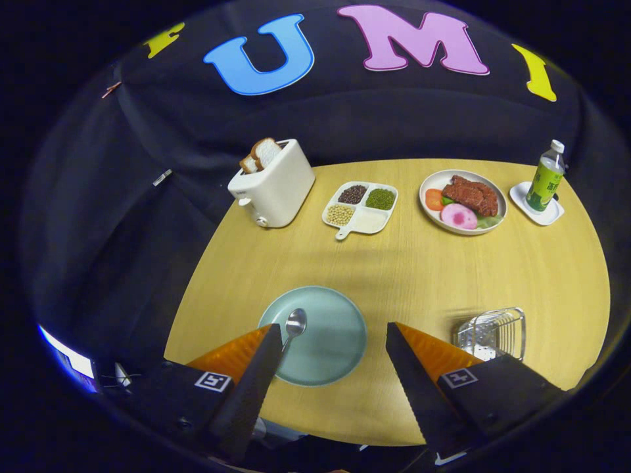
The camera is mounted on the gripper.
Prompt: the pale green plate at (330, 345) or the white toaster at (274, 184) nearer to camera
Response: The pale green plate is closer to the camera.

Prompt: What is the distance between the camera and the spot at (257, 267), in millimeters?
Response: It's 506 millimeters away.

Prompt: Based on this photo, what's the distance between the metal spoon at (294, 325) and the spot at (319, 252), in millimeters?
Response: I get 186 millimeters.

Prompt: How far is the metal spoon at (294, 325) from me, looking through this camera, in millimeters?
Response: The metal spoon at (294, 325) sits about 359 millimeters away.

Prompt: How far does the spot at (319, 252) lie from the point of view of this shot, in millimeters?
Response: It's 465 millimeters away.

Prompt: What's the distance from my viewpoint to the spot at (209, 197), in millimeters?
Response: It's about 954 millimeters away.

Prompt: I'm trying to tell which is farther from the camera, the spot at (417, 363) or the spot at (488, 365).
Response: It would be the spot at (417, 363).

